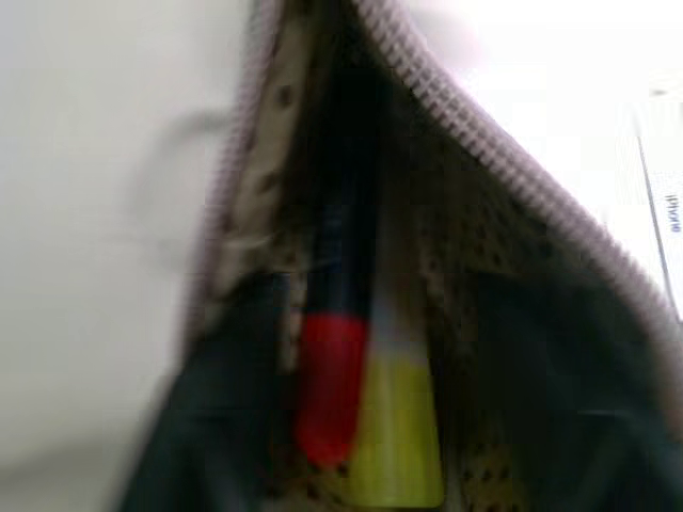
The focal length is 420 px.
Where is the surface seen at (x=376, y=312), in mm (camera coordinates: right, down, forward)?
(10, 14, 108)

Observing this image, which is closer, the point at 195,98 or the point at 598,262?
the point at 598,262

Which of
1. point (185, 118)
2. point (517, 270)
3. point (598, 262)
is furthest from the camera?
point (185, 118)

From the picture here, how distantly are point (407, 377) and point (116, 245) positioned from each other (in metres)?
0.086

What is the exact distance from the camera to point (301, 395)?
97 mm

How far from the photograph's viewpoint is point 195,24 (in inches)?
5.20

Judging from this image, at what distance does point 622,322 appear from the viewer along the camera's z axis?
0.067 m

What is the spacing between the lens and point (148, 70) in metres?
0.124

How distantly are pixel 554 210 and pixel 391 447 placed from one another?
0.064 m

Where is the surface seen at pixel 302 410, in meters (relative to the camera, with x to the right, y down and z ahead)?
(-0.008, 0.035, 0.096)

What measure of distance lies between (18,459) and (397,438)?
0.094 m

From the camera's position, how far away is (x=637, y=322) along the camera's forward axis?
65 mm

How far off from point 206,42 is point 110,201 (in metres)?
0.059

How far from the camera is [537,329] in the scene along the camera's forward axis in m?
0.074

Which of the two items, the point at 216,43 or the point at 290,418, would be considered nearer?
the point at 290,418

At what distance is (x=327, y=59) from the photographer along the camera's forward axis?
78 mm

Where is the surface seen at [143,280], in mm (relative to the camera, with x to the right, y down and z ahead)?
(-55, 7, 120)

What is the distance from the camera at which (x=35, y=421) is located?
0.348ft

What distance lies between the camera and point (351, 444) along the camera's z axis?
98 millimetres

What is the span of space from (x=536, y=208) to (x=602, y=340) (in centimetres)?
2.5

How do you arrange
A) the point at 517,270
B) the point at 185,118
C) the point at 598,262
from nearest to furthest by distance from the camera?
the point at 598,262
the point at 517,270
the point at 185,118

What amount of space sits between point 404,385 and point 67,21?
0.131 metres
